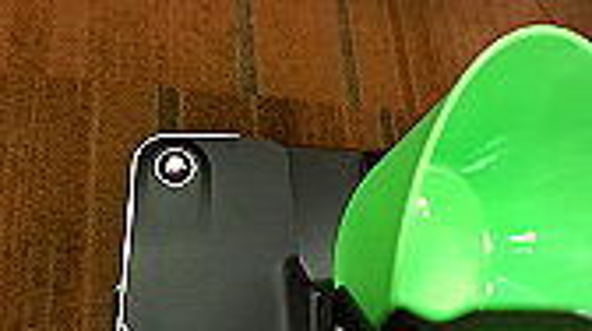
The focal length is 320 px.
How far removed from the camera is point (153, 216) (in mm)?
430

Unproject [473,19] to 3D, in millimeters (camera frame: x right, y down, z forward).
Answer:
(722, -596, 1299)

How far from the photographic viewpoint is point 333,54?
3.159ft

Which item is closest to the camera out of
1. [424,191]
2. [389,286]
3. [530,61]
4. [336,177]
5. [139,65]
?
[389,286]

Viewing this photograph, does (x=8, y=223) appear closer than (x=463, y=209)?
No

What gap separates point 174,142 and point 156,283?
0.19m

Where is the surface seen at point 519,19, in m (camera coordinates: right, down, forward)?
(1.014, -0.665, 1.450)

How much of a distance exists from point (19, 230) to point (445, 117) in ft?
2.40

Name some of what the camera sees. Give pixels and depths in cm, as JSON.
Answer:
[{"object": "lime-green bowl", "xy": [495, 184], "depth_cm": 17.7}]

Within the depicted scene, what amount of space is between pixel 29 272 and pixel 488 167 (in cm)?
72.2

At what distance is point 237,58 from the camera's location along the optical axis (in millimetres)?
830

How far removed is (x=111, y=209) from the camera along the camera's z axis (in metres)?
0.64

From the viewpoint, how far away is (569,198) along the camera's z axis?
0.16 m

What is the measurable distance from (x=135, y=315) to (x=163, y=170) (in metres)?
0.18

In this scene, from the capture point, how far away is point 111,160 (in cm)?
65.7

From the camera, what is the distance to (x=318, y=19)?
38.14 inches

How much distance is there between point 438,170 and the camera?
172 mm

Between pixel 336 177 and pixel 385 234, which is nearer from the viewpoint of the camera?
pixel 385 234
